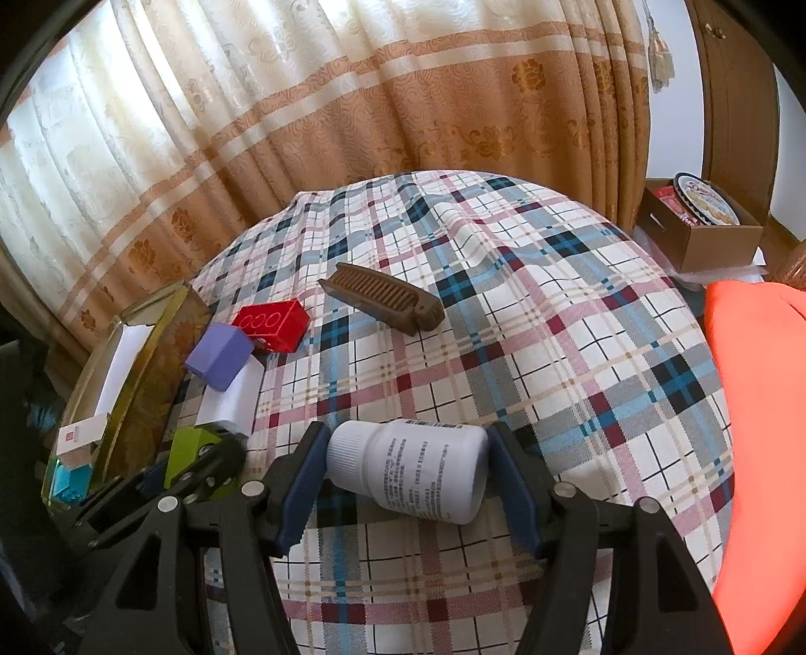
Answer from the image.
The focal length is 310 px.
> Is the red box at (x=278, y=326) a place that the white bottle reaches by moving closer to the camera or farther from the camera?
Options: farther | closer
farther
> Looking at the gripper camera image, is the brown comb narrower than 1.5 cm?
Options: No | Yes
No
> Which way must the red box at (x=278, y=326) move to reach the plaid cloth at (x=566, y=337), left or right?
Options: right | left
right
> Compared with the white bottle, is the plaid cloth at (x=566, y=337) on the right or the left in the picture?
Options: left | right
right
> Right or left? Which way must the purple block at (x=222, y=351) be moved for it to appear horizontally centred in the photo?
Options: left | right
right
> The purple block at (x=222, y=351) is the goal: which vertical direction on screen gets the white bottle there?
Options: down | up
up
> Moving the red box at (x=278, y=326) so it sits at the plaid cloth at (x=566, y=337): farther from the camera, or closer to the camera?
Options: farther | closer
closer
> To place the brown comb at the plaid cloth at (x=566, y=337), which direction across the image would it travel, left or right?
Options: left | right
right
